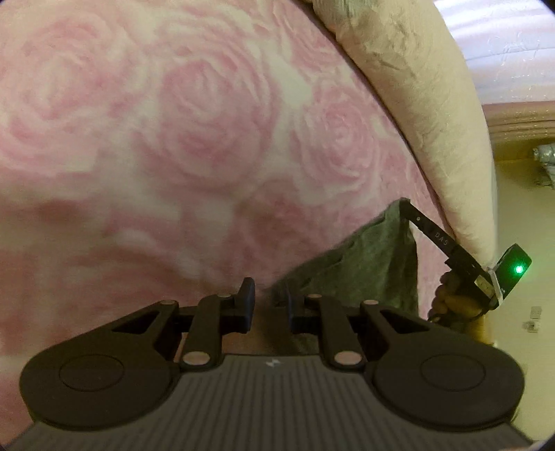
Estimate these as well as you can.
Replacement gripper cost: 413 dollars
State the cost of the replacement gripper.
413 dollars
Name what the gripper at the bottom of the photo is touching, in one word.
Cloth
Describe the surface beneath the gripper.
It is a pink fabric surface with a rose pattern, like a bed cover.
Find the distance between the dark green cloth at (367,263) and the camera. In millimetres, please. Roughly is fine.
About 259 millimetres.
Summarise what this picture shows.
A black two-jawed gripper reaches down to a dark greyish-green cloth on pink floral fabric, while another gripper with a green light is at the cloth's far end.
